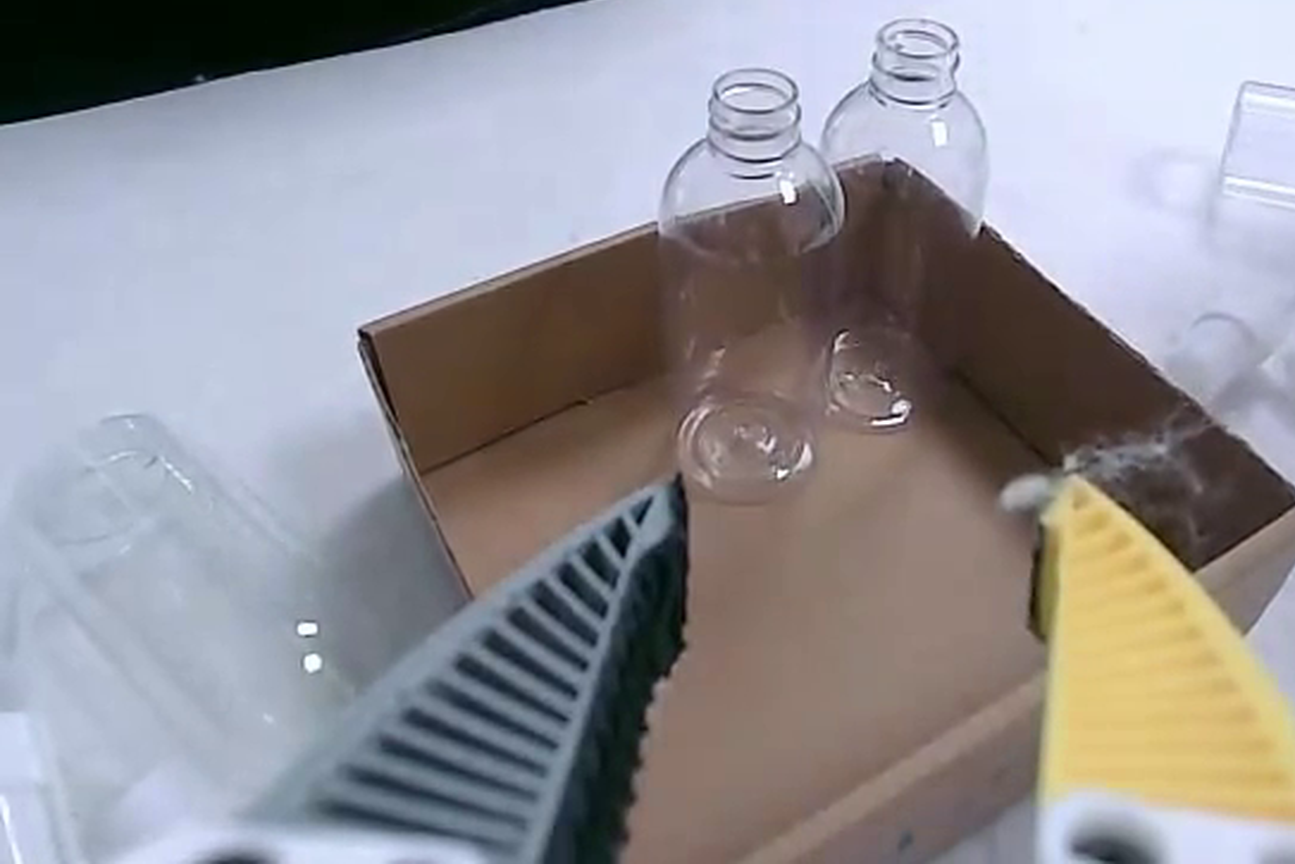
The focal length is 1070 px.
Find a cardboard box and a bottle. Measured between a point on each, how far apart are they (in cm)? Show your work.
Cardboard box: at (850, 710), depth: about 24.7 cm
Bottle: at (750, 220), depth: about 23.9 cm
Offset in the image plane: about 11.4 cm
Depth offset = 24.7 - 23.9 = 0.8 cm
Total distance = sqrt(offset in the image plane^2 + depth offset^2) = sqrt(11.4^2 + 0.8^2) = 11.4 cm
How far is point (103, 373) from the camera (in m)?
0.320
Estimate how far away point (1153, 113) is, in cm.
43.6
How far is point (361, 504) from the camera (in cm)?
28.7
